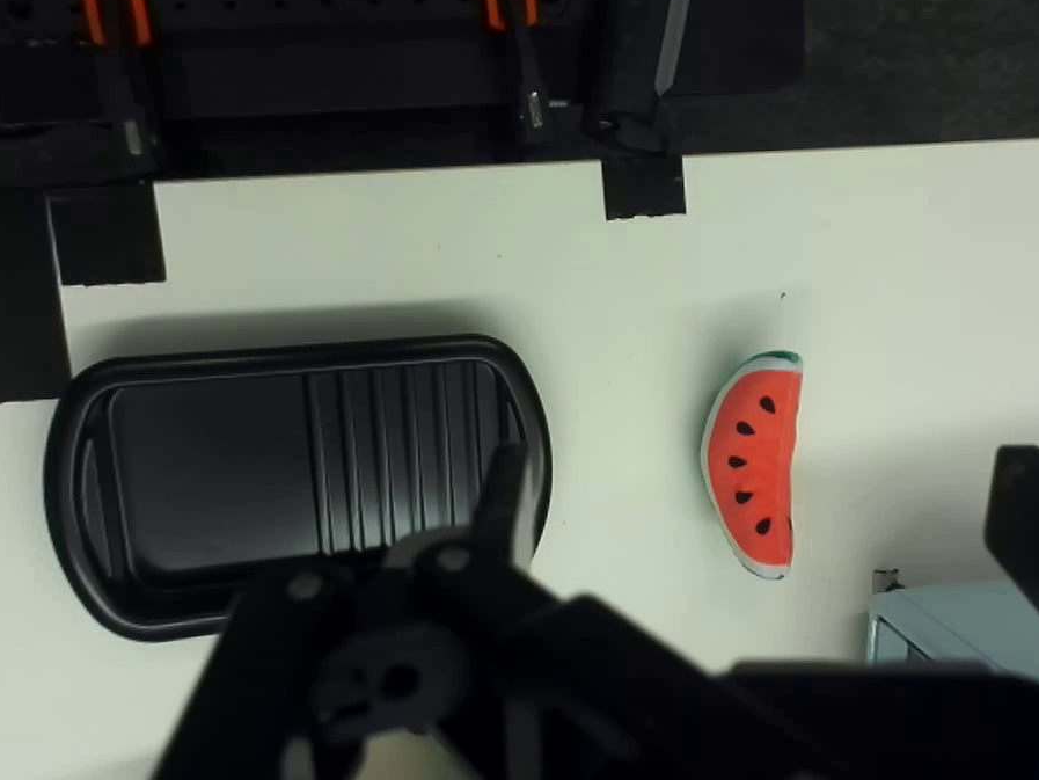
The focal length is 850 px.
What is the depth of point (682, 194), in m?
0.508
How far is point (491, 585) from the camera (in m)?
0.109
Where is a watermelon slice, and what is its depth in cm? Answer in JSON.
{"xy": [755, 468], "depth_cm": 49.9}
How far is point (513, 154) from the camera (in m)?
0.501
